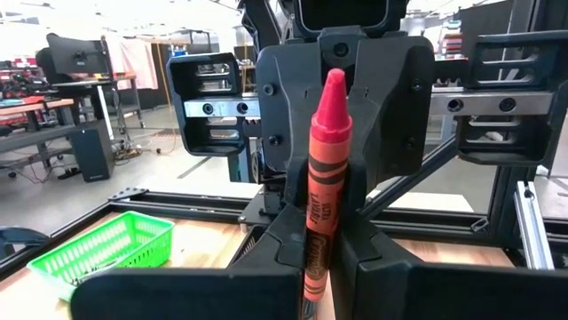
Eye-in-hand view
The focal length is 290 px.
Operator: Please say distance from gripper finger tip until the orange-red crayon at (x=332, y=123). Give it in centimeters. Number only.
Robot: 5.4
